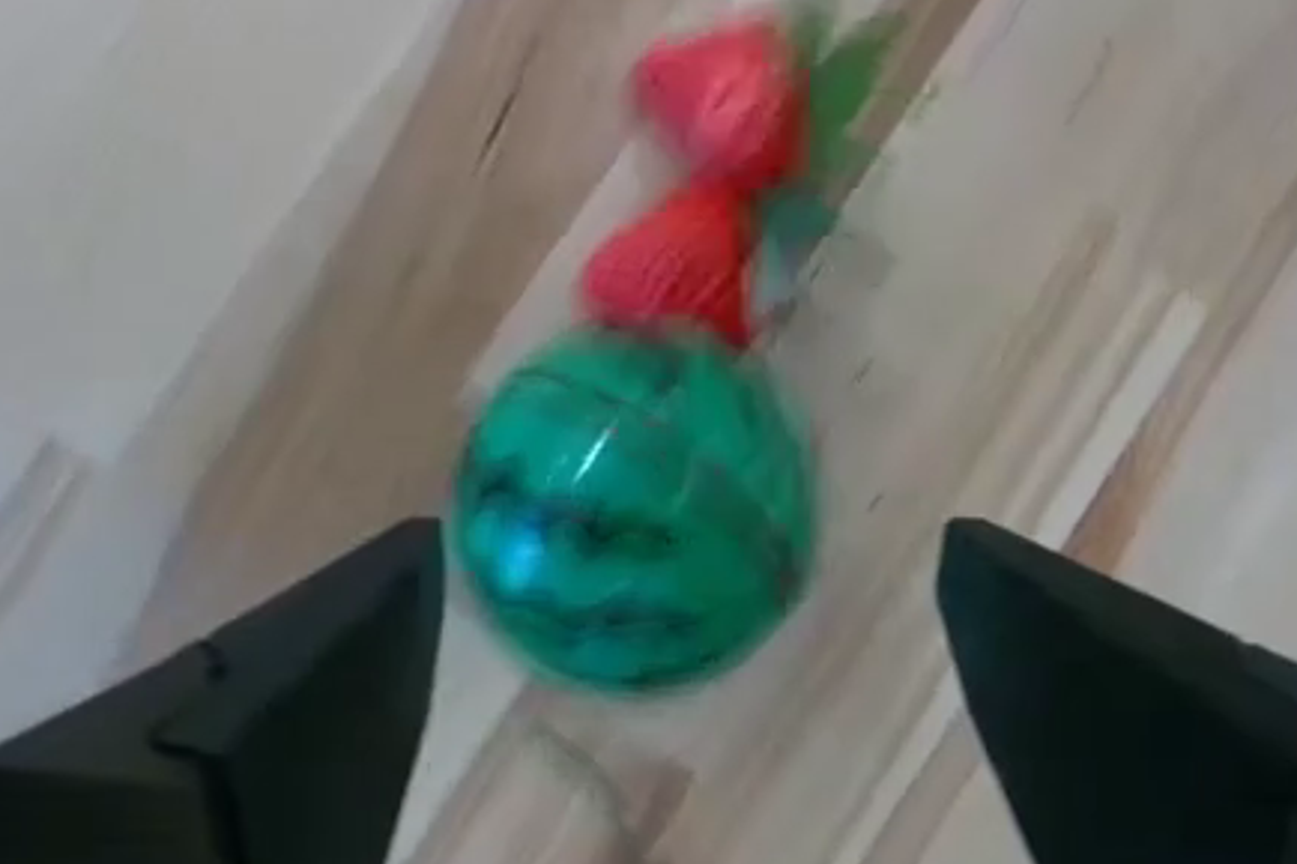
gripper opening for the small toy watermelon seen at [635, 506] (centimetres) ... 5.6
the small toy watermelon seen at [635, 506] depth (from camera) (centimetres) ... 13.8
